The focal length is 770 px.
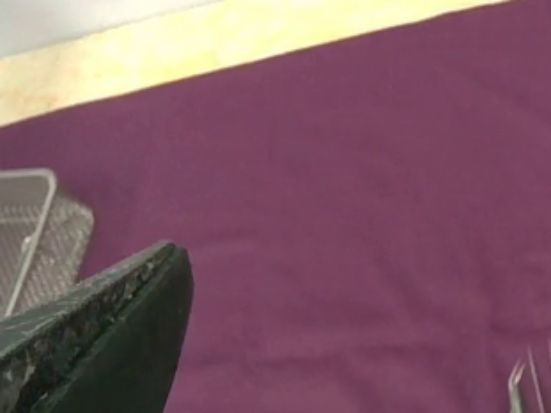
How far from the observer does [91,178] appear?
0.83 meters

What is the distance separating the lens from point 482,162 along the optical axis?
61.7cm

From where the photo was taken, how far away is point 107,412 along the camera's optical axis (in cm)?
11.9

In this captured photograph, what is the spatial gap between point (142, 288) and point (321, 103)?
0.61m

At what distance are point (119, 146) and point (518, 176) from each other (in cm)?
42.6

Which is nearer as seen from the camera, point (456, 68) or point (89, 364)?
point (89, 364)

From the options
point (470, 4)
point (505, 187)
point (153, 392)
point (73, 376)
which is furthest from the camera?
point (470, 4)

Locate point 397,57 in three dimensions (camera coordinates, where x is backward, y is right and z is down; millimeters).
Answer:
(-708, 115, -140)

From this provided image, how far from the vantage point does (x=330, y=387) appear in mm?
601

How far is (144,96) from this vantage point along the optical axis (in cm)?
85.2

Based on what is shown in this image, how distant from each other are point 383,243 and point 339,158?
10.0 centimetres

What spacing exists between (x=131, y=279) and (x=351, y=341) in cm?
49.7

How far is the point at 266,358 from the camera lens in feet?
2.10

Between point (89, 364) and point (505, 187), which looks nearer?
point (89, 364)

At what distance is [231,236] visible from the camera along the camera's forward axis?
2.339 feet

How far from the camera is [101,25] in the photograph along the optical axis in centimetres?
93.5

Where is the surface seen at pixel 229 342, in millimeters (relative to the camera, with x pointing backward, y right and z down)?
(-664, -34, 111)

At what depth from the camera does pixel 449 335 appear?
0.57 meters

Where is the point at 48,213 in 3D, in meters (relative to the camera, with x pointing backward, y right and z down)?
(-0.765, -0.202, 0.004)

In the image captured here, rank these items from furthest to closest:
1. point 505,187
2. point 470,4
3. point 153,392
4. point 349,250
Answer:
point 470,4 > point 349,250 > point 505,187 > point 153,392

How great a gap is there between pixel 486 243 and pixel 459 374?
10.3cm

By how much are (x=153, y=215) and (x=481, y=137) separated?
0.32 meters

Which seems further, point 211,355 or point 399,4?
point 399,4
